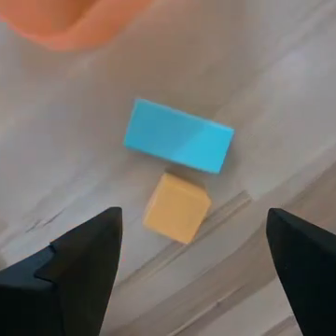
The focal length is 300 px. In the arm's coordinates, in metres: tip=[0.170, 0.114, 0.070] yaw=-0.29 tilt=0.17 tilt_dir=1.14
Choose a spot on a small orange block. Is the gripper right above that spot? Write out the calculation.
Small orange block: pixel (177, 207)
Spot straight below the gripper: (187, 181)
Error right in the image ≈ -0.006 m
Error up in the image ≈ -0.014 m
Image right, in the arm's axes = (cos(yaw), sin(yaw)) = (cos(-0.29), sin(-0.29)) = (0.958, -0.286)
Image up, in the arm's axes = (-sin(yaw), cos(yaw)) = (0.286, 0.958)
Move = error right × image right + error up × image up = -0.006 × (0.958, -0.286) + (-0.014) × (0.286, 0.958) = (-0.010, -0.012) m
Goal = tip + move = (0.170, 0.114) + (-0.010, -0.012) = (0.160, 0.102) m
Distance to move = √((-0.010)² + (-0.012)²) = 0.016 m
Lined up (within 0.02 m)? 0.016 < 0.02, so yes
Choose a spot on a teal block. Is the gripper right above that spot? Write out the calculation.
Teal block: pixel (178, 137)
Spot straight below the gripper: (187, 181)
Error right in the image ≈ -0.005 m
Error up in the image ≈ 0.026 m
Image right, in the arm's axes = (cos(yaw), sin(yaw)) = (cos(-0.29), sin(-0.29)) = (0.958, -0.286)
Image up, in the arm's axes = (-sin(yaw), cos(yaw)) = (0.286, 0.958)
Move = error right × image right + error up × image up = -0.005 × (0.958, -0.286) + 0.026 × (0.286, 0.958) = (0.003, 0.026) m
Goal = tip + move = (0.170, 0.114) + (0.003, 0.026) = (0.173, 0.140) m
Distance to move = √(0.003² + 0.026²) = 0.026 m
Lined up (within 0.02 m)? 0.026 ≥ 0.02, so no
